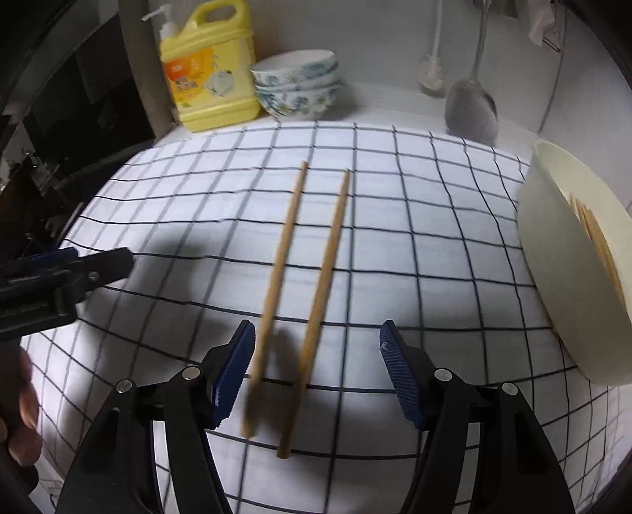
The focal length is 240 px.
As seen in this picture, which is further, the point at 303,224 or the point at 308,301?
the point at 303,224

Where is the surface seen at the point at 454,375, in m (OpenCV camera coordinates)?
(0.049, 0.037, 0.071)

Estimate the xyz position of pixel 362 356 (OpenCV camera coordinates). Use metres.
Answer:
(0.026, 0.049, 0.132)

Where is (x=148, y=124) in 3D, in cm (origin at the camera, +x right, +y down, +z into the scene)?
(-30.0, -25.9, 29.7)

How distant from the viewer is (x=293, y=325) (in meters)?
0.14

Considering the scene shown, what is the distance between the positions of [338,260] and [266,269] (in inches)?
1.97

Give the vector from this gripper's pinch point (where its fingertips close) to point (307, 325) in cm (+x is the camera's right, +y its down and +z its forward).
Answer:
(-0.7, -0.3, 1.4)

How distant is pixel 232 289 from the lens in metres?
0.16

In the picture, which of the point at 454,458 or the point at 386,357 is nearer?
the point at 454,458

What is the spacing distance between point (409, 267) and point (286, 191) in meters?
0.12

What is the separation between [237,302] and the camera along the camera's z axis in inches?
5.99

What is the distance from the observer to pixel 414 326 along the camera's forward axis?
5.49 inches

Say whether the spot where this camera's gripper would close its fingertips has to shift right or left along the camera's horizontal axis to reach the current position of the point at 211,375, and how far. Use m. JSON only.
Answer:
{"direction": "left", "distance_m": 0.037}

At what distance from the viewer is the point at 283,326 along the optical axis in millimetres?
143

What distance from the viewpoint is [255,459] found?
0.325 feet

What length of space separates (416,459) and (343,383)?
64mm

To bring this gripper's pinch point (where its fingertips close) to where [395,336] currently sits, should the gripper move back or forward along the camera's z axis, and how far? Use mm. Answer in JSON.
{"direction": "back", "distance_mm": 30}

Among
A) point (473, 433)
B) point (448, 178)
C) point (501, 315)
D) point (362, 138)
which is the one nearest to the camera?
point (473, 433)

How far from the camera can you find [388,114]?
0.32m

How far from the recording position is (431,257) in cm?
16.7

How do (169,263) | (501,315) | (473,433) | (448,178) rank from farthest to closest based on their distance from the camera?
(448,178) > (169,263) > (501,315) > (473,433)

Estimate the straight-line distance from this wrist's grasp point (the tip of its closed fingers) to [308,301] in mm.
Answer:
29

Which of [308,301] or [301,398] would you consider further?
[308,301]

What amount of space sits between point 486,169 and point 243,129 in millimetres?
313

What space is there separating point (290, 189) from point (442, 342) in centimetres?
17.5

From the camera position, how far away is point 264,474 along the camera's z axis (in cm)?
9.4

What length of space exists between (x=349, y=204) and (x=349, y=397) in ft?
0.49
